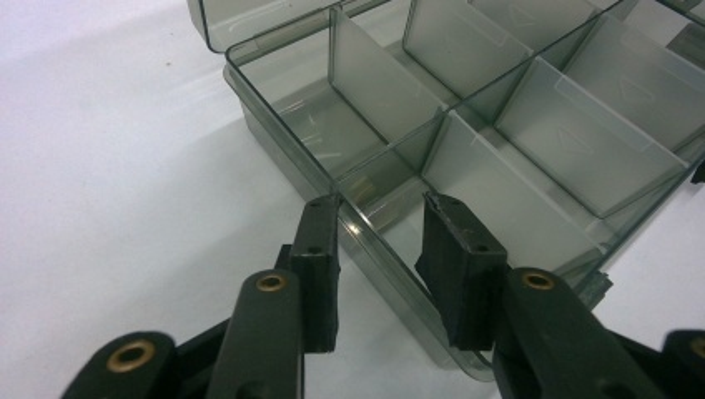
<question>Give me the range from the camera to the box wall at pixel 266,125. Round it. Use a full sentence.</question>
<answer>The distance between the lens and the box wall at pixel 266,125 is 12cm.</answer>
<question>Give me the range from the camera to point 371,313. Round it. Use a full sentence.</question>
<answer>The distance between the lens and point 371,313 is 13cm.</answer>
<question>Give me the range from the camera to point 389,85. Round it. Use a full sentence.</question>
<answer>The distance between the lens and point 389,85 is 14cm.</answer>
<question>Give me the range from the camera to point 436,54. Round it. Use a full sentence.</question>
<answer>The distance between the lens and point 436,54 is 18cm.</answer>
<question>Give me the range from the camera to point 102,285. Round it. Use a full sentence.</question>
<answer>The distance between the lens and point 102,285 is 13cm.</answer>
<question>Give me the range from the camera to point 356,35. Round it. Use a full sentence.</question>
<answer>The distance between the lens and point 356,35 is 13cm.</answer>
